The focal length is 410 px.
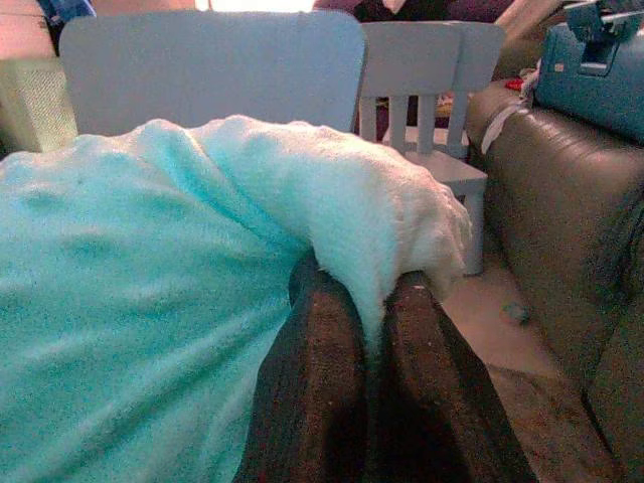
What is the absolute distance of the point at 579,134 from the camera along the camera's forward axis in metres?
0.758

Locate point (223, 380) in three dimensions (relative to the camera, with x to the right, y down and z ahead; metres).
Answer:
(-0.022, 0.032, 0.091)

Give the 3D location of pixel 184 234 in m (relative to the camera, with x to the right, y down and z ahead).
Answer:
(-0.035, 0.000, 0.104)

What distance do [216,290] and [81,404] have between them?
0.036 meters

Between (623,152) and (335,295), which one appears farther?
(623,152)

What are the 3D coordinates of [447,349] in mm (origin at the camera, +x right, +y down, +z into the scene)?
(20, 18, 65)

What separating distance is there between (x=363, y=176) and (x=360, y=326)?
1.21 inches

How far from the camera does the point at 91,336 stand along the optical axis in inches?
3.50

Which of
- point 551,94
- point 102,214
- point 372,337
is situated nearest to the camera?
point 372,337

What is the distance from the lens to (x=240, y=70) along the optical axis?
17.70 inches

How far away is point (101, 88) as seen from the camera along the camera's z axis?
487 millimetres

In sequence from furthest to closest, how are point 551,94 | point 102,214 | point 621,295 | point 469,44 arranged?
point 469,44, point 551,94, point 621,295, point 102,214

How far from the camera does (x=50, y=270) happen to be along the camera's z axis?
9.3 centimetres

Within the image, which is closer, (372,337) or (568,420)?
(372,337)

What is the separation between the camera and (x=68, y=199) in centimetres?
10.7

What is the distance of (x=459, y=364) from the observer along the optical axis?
2.56 inches

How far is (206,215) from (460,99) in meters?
1.319

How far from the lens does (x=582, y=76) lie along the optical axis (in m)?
0.813

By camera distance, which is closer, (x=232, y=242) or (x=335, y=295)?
(x=335, y=295)

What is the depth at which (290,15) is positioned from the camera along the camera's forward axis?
426 mm

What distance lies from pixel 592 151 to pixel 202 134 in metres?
0.724

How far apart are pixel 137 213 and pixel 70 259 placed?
1.8 centimetres
